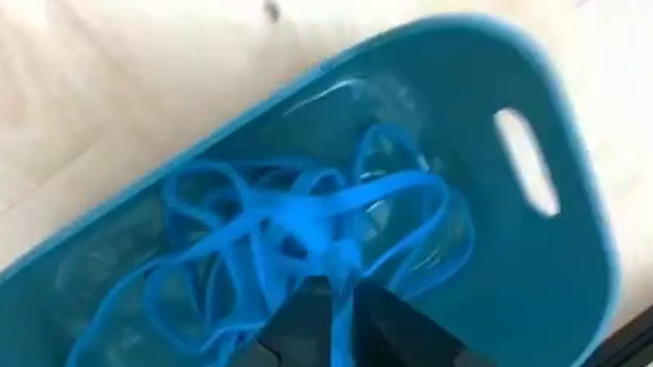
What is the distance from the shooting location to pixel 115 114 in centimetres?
14.6

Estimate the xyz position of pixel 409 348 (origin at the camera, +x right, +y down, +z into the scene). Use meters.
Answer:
(0.012, 0.024, 0.074)

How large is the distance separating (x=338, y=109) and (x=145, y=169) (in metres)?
0.061

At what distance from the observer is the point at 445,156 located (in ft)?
0.537

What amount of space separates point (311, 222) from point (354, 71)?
0.046m

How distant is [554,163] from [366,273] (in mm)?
65

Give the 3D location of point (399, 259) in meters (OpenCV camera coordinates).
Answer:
(0.024, 0.025, 0.169)

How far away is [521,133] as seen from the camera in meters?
0.184

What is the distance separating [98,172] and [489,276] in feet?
0.418

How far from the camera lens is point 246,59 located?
15.2 centimetres

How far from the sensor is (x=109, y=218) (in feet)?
0.482

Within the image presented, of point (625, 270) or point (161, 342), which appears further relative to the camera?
point (625, 270)

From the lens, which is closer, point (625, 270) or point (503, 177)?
point (503, 177)

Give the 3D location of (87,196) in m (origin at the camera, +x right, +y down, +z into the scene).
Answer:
(-0.072, 0.004, 0.150)

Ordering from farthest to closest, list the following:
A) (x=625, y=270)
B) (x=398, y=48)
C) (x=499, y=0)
(x=625, y=270) > (x=499, y=0) > (x=398, y=48)

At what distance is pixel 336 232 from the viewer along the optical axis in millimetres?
154

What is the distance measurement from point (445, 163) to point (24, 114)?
0.126 metres

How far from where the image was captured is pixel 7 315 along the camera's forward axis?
128mm

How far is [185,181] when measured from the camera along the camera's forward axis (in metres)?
0.151

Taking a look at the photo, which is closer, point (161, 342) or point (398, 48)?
point (398, 48)

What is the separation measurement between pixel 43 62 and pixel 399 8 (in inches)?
4.13

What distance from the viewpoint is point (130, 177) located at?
15.2 centimetres

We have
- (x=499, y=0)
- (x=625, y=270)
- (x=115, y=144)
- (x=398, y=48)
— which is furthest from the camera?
(x=625, y=270)
